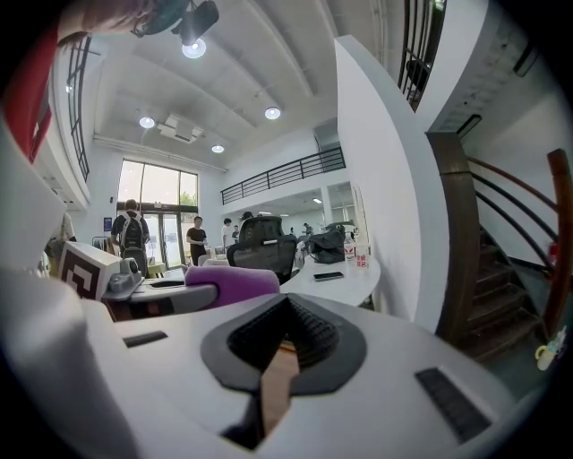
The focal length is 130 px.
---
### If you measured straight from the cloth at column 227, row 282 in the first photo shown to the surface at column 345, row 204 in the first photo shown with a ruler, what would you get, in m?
approximately 4.8 m

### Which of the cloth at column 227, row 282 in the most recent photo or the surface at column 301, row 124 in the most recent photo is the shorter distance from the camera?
the cloth at column 227, row 282 in the most recent photo

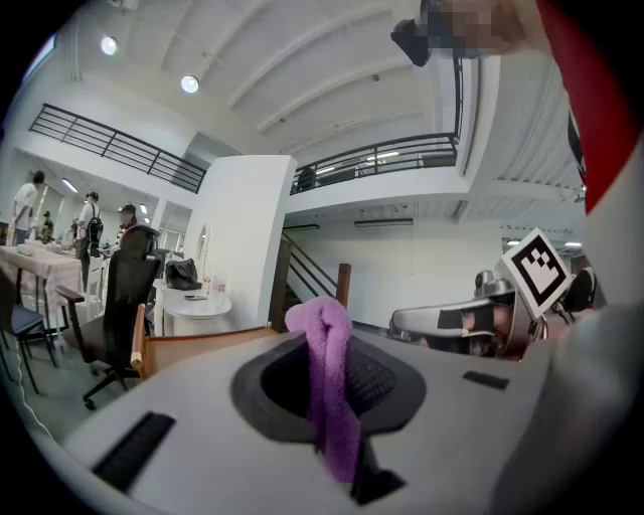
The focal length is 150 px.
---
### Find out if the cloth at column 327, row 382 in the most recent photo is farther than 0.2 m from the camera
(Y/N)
N

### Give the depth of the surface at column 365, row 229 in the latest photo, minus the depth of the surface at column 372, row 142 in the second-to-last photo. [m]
3.0 m

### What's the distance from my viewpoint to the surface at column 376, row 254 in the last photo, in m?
approximately 3.4 m

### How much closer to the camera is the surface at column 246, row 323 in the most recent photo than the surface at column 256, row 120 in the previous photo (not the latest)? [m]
3.7 m

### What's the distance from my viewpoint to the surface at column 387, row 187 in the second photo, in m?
approximately 2.1 m

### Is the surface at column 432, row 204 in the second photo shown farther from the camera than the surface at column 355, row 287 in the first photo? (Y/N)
Y

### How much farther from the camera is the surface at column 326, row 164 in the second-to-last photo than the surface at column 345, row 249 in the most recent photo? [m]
0.7 m

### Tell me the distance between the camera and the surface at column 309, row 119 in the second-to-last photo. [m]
approximately 4.3 m

